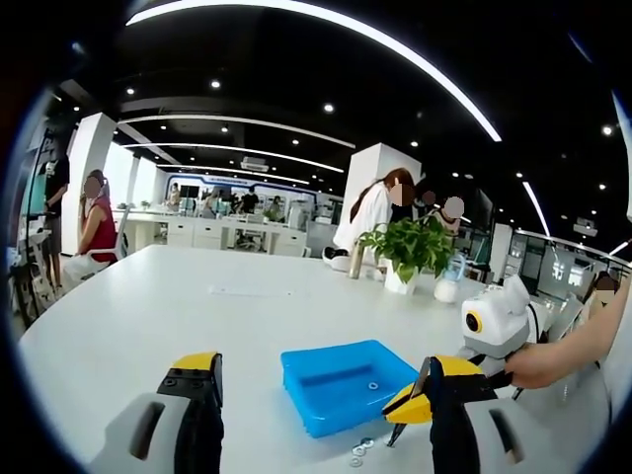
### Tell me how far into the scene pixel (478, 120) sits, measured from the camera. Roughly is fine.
54 inches

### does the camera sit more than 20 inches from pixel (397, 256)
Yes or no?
Yes

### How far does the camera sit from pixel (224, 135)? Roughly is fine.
136 inches

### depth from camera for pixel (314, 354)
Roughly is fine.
11 inches

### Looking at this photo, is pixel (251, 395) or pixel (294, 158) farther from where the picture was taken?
Pixel (294, 158)

